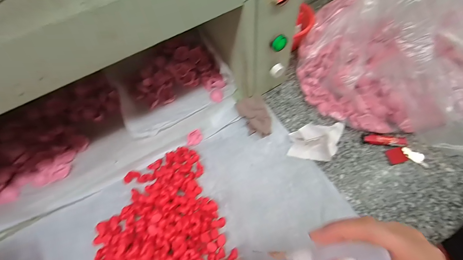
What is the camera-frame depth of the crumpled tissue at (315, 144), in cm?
40.3
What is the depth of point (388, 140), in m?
0.404
